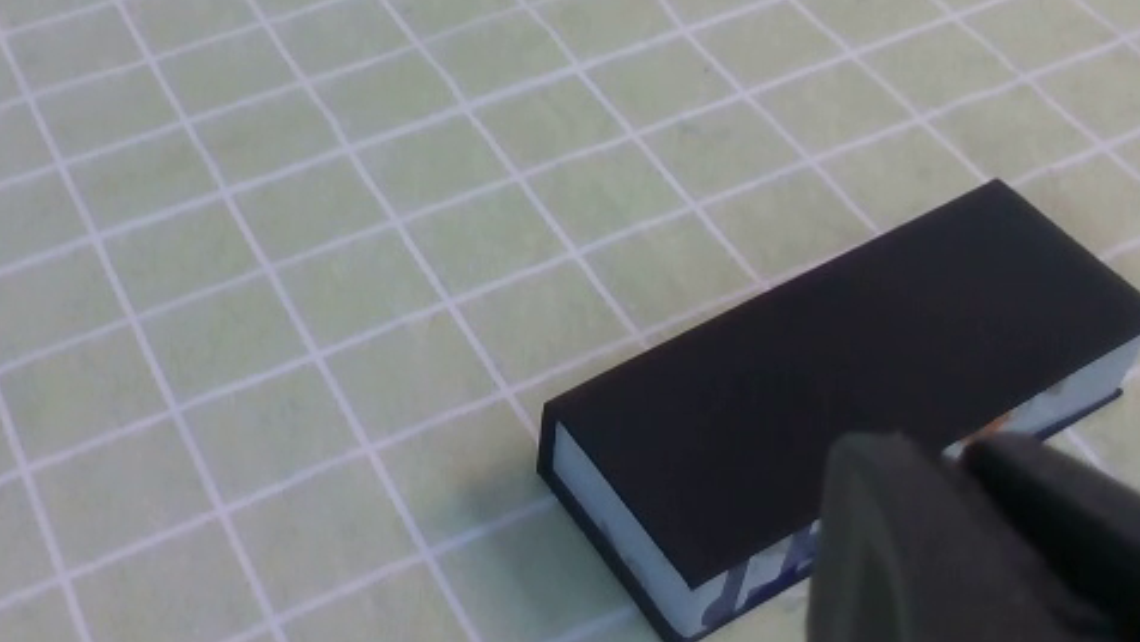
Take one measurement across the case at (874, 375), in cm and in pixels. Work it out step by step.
Physical size ≈ 17.5 cm
Endpoints: (591, 539), (1089, 252)
Size in the image = √((1089 − 591)² + (539 − 252)²) = 575 px
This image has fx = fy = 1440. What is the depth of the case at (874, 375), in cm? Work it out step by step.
Distance = focal length × physical size ÷ size in the image = 1440 × 17.5 ÷ 575 = 43.8 cm
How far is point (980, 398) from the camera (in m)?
0.404
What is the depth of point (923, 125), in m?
0.528
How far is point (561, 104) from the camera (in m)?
0.541
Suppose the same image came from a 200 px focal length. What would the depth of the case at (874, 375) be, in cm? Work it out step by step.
Distance = focal length × physical size ÷ size in the image = 200 × 17.5 ÷ 575 = 6.1 cm
